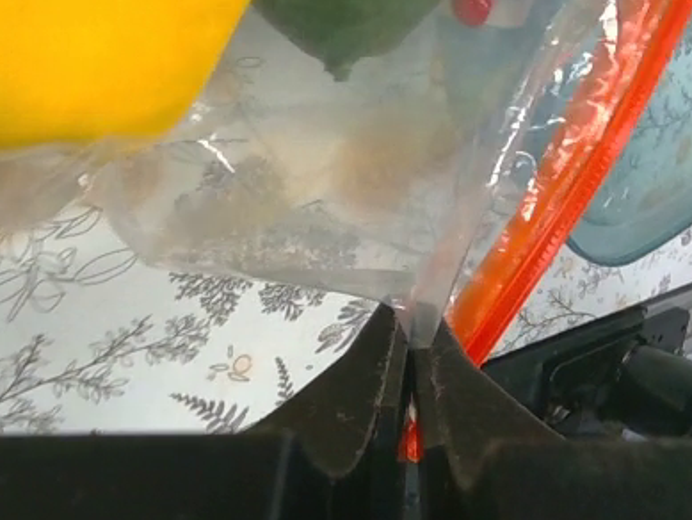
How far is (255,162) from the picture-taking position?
0.24 metres

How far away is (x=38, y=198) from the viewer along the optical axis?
20.2cm

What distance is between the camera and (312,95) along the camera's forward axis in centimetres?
25.0

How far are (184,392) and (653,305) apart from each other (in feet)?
1.23

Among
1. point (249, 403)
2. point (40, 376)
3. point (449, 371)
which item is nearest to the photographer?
point (449, 371)

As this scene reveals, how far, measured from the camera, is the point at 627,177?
41.8cm

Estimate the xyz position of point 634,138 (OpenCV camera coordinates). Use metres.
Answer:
(0.177, -0.075, 0.410)

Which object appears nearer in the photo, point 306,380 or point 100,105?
point 100,105

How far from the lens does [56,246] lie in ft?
0.69

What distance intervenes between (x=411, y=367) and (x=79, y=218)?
13.9 centimetres

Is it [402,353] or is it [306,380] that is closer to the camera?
[402,353]

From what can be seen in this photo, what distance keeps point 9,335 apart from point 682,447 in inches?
8.26

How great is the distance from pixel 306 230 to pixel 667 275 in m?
0.35

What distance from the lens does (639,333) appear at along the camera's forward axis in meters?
0.48

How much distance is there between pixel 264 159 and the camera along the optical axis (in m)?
0.24

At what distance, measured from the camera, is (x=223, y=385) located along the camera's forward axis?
26.4 cm

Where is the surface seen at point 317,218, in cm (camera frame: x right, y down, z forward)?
(-1.0, -1.6, 26.9)
